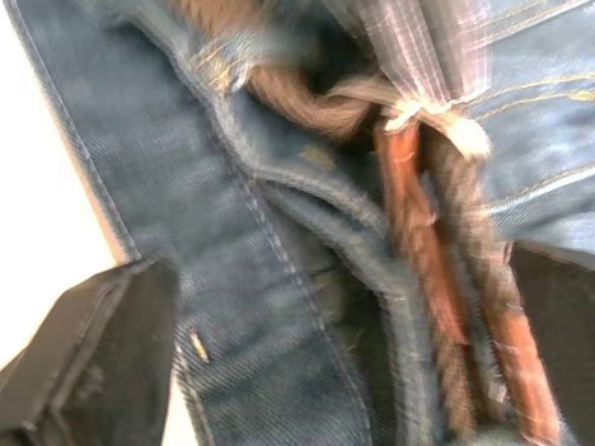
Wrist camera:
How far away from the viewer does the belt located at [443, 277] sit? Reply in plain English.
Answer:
About 0.121 meters from the camera.
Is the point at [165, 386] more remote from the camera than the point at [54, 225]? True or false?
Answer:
False.
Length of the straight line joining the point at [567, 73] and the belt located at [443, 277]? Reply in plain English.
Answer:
Roughly 0.144 meters.
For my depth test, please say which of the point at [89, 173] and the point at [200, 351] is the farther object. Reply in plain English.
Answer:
Probably the point at [89, 173].
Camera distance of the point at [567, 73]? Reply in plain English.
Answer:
Looks like 0.214 meters.
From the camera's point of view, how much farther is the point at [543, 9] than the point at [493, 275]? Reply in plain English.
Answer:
0.123 meters farther.
